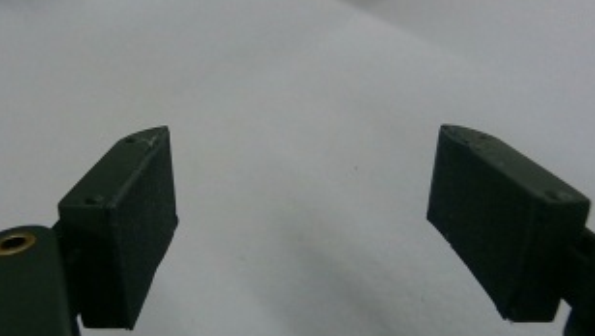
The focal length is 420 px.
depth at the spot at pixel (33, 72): 9.2 inches
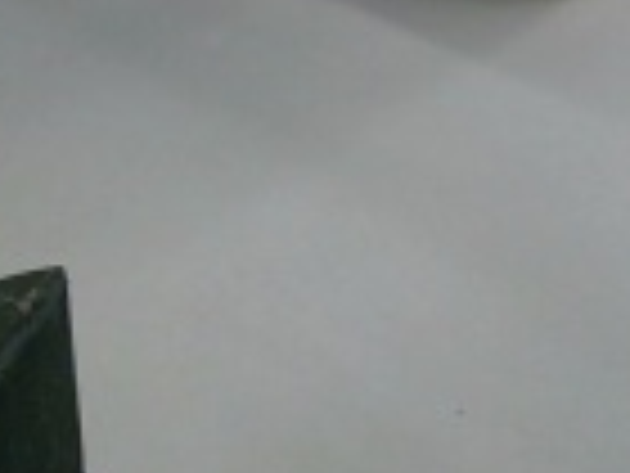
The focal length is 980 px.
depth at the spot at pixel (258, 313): 8.0 inches
